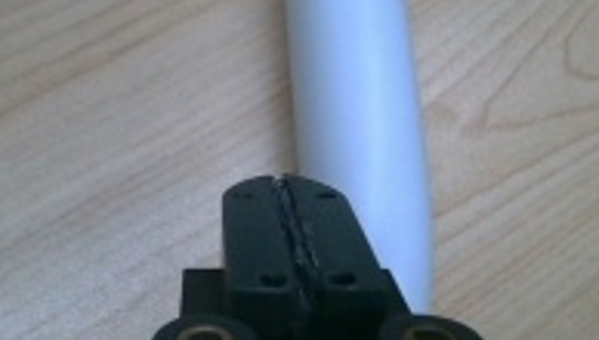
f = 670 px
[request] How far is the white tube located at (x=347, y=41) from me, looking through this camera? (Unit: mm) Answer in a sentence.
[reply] Seen from the camera, the white tube located at (x=347, y=41) lies at a depth of 141 mm.
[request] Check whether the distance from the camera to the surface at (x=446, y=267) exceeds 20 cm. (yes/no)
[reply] no
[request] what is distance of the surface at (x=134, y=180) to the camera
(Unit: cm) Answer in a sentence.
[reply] The estimated depth of the surface at (x=134, y=180) from the camera is 13.4 cm.
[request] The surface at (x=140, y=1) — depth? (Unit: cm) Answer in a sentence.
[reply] The surface at (x=140, y=1) lies at roughly 15.1 cm from the camera.
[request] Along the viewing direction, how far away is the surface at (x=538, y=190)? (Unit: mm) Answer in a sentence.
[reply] In this image, the depth of the surface at (x=538, y=190) is roughly 152 mm.
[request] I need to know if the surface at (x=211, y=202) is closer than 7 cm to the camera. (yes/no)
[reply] no
